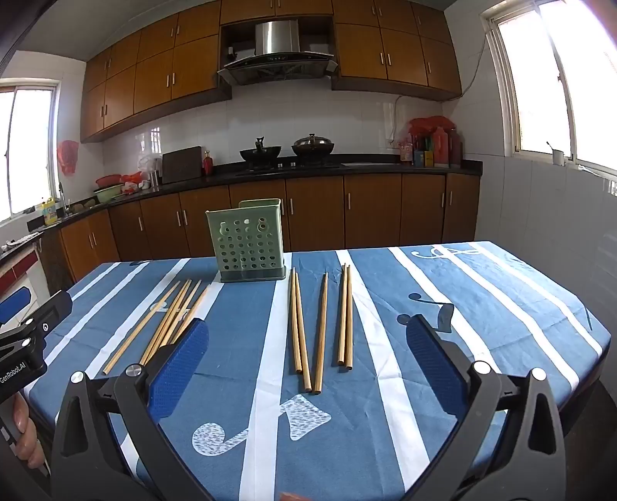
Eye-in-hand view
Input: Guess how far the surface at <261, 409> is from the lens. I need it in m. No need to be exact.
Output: ~0.2 metres
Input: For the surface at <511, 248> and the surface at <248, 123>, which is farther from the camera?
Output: the surface at <248, 123>
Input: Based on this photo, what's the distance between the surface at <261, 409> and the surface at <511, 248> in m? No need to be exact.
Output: ~1.9 metres
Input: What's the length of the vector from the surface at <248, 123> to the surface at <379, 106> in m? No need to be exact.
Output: ~1.2 metres
